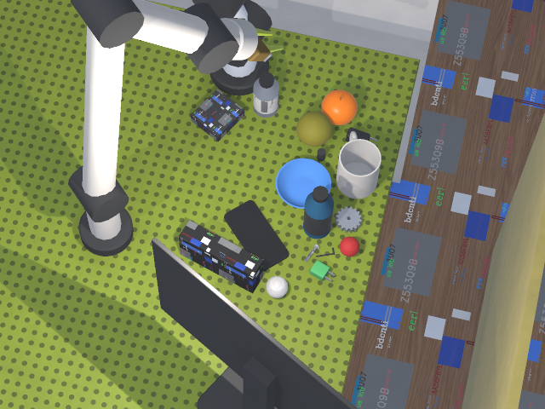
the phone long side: 0.14 meters
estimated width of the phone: 0.07 meters
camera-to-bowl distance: 3.09 meters
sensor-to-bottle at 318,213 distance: 2.94 meters
